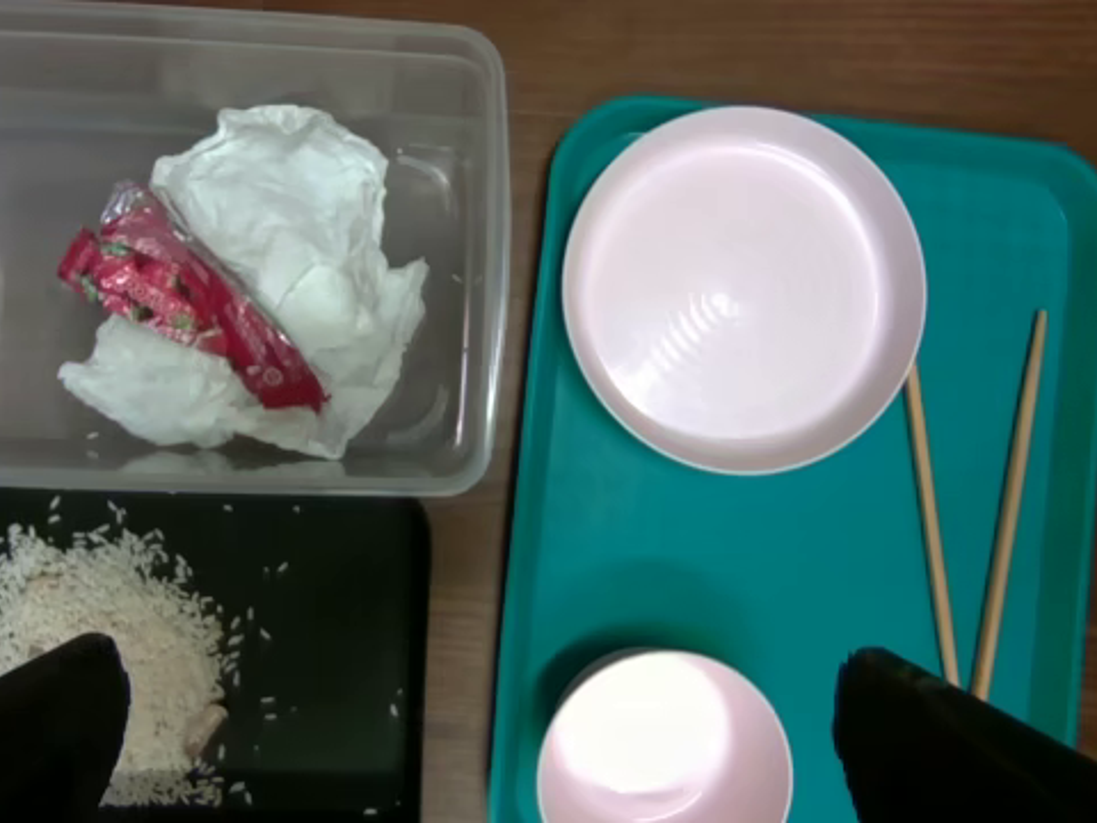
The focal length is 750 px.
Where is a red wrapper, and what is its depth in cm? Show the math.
Pixel: (140, 264)
Opposite edges: (99, 231), (313, 375)
Size in pixels = √((313 - 99)² + (375 - 231)²) = 258 px
Physical size ≈ 11.7 cm
Distance = focal length · physical size / size in pixels = 750 · 11.7 / 258 = 34.0 cm
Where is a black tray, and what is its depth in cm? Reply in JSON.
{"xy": [332, 766], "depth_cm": 38.3}
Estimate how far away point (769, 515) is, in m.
0.394
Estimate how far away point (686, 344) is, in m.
0.390
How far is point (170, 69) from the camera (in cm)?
32.3
